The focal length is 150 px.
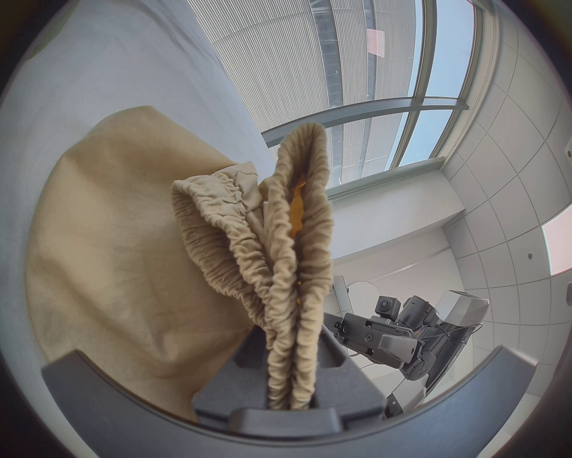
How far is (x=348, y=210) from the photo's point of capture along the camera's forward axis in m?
1.928

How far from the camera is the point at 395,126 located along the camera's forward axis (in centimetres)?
127.6

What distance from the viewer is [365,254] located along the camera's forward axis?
2096 millimetres

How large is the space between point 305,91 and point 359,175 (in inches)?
51.59

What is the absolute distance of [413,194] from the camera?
1.729 m

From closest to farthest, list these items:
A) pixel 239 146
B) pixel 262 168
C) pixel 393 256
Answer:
pixel 239 146 < pixel 262 168 < pixel 393 256

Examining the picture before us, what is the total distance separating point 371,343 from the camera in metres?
0.150

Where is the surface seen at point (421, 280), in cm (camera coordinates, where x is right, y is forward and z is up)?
(230.0, 201.6, -86.6)

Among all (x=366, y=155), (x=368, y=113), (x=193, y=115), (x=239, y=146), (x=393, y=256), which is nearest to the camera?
(x=193, y=115)

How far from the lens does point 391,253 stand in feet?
7.379

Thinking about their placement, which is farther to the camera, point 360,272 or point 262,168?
point 360,272

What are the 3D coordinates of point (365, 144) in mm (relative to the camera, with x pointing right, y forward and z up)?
(880, 1452, 938)

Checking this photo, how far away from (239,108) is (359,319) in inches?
36.31

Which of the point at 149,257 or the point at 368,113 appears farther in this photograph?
the point at 368,113

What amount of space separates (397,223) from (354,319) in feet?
6.743

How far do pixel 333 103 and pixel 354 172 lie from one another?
3.183 ft

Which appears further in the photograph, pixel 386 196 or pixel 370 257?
pixel 370 257

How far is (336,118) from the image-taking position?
3.582 ft

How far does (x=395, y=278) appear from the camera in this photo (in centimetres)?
215.9

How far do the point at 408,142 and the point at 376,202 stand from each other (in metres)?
0.924

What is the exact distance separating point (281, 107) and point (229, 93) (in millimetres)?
673

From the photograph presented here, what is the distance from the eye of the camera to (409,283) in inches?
81.55

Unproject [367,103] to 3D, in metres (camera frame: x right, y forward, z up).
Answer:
(0.743, 1.052, 1.152)
